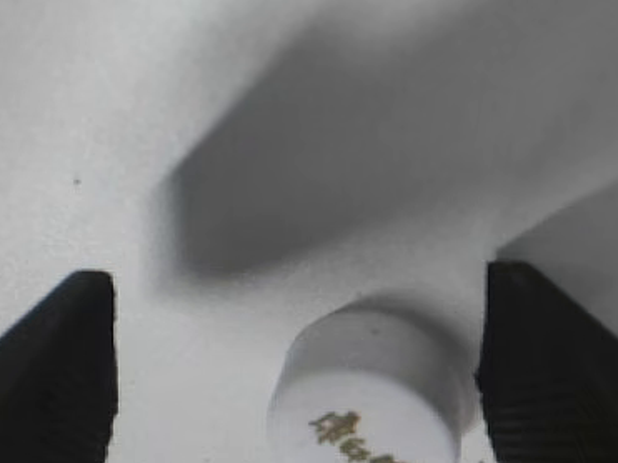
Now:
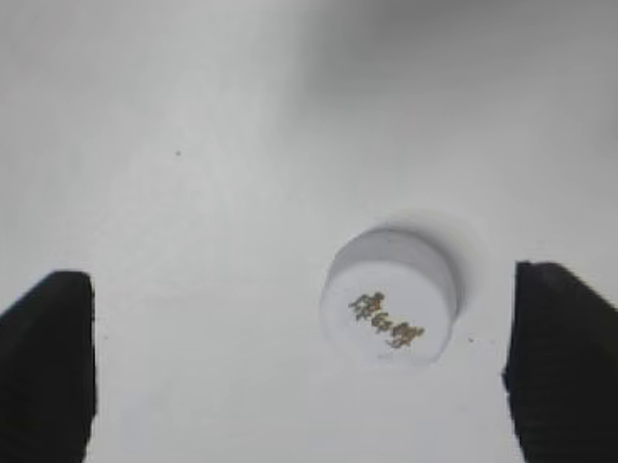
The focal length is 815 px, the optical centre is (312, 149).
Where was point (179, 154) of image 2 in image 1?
[88, 172]
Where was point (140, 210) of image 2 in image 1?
[42, 241]
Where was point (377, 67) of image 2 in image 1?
[366, 75]
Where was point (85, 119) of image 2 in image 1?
out of view
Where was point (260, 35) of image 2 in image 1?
[195, 17]
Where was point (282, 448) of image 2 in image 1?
out of view
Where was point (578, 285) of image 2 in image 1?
on the gripper
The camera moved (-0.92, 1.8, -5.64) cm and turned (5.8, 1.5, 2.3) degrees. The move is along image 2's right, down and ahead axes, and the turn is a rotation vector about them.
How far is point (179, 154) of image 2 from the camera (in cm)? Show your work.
Same point in image 1: (88, 172)
Lens distortion: small
Without the rotation = (88, 172) rotated by (-5.8, -1.5, -2.3) degrees = (66, 265)
Disparity in x = 66 - 179 = -113 px
Pixels from centre = 66 - 312 = -246 px
Depth = (focal length · move right - pixels from centre · move ahead) / disparity = (815 · (-0.92) - (-246) · (-5.64)) / (-113) = (-749.8 - 1387.44) / (-113) = -2137.24 / (-113) = 18.9 cm
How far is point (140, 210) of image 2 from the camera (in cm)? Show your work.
Same point in image 1: (42, 241)
Lens distortion: small
Without the rotation = (42, 241) rotated by (-5.8, -1.5, -2.3) degrees = (19, 339)
Disparity in y = 339 - 210 = 129 px
Pixels from centre = 339 - 149 = 190 px
Depth = (focal length · move down - pixels from centre · move ahead) / disparity = (815 · 1.8 - 190 · (-5.64)) / 129 = (1467 - (-1071.6)) / 129 = 2538.6 / 129 = 19.7 cm
